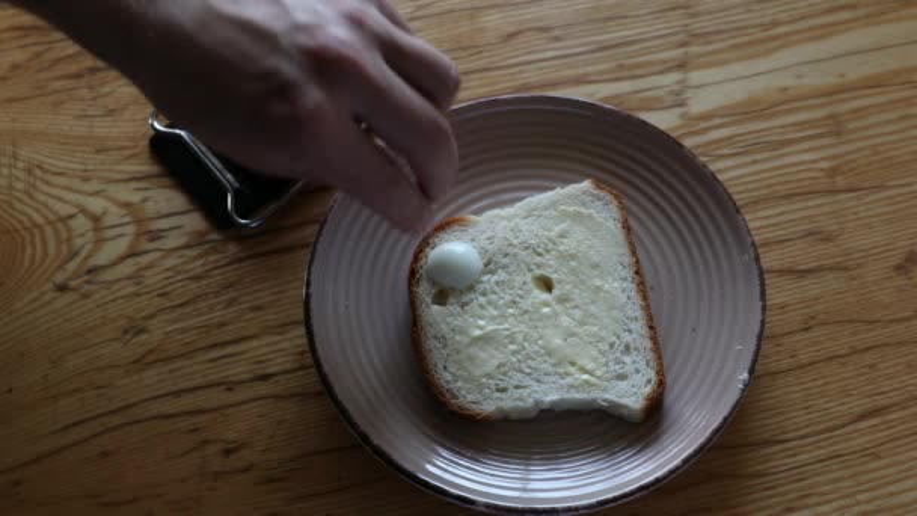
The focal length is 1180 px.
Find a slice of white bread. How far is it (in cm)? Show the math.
Pixel: (540, 313)
Endpoints: (414, 322), (649, 307)
Apparent size = sqrt((649 - 414)^2 + (322 - 307)^2) = 235 px
Physical size ≈ 11.0 cm
Distance = focal length * physical size / apparent size = 1180 * 11.0 / 235 = 55.2 cm
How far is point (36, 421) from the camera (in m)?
0.547
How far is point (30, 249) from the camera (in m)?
0.582
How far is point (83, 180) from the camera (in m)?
0.600
